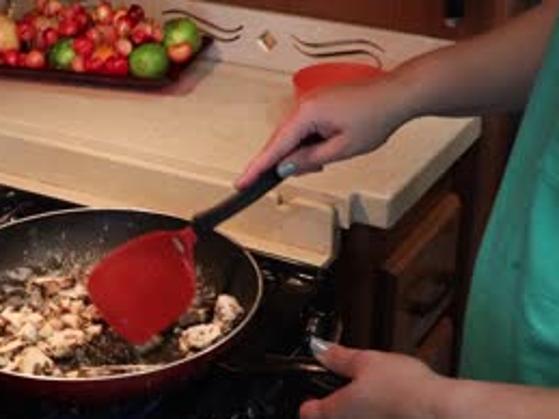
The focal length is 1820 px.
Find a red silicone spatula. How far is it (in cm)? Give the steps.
Location: (160, 268)
Opposite edges: (104, 318), (311, 141)
Apparent span = √((311 − 104)² + (318 − 141)²) = 272 px
True span ≈ 23.1 cm
Distance = focal length × true span / apparent span = 1820 × 23.1 / 272 = 154.6 cm
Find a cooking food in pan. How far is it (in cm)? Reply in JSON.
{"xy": [80, 247], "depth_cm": 164.7}
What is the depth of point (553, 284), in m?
1.332
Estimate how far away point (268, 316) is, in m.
1.537
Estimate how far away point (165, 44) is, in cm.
190.2
